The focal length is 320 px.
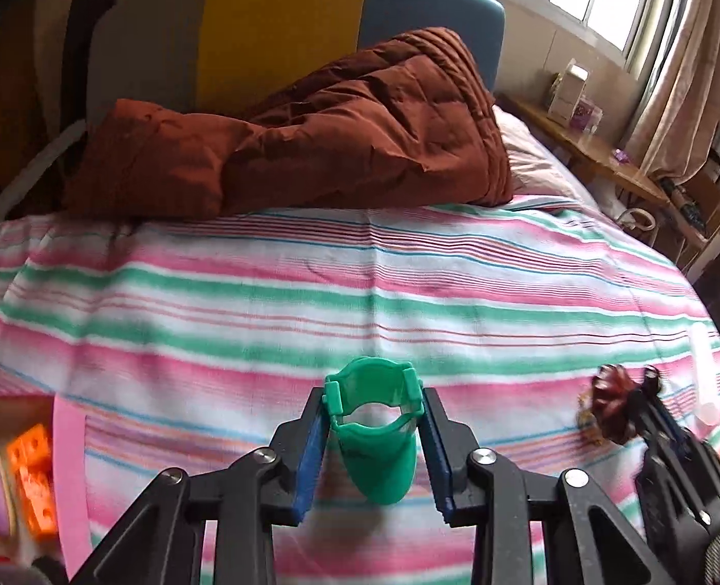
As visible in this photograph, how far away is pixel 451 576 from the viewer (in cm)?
10.6

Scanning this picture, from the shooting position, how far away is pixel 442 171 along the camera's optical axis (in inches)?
10.69

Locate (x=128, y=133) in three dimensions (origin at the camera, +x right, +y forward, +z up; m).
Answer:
(-0.185, 0.177, 0.129)

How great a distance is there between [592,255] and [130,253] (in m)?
0.47

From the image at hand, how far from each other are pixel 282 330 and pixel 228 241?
93 mm

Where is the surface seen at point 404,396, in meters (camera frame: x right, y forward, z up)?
(0.015, 0.103, -0.035)

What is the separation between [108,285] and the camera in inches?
7.32

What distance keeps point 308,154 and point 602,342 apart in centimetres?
30.4

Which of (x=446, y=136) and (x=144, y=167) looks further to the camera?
(x=446, y=136)

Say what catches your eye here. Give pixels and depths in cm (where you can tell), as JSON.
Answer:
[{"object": "pink box", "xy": [70, 461]}, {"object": "green plastic holder", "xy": [378, 446], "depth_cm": 10.0}, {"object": "brown quilt", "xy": [303, 133], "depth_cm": 23.4}]

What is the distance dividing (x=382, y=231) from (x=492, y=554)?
0.24 meters

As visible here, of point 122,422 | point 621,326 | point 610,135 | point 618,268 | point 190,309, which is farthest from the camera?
point 610,135

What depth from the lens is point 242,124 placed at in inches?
9.61

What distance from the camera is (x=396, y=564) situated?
11.0 centimetres

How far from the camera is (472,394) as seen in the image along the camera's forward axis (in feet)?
0.59

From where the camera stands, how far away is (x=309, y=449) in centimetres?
8.0

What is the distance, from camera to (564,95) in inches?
26.37

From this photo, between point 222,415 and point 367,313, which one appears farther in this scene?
point 367,313
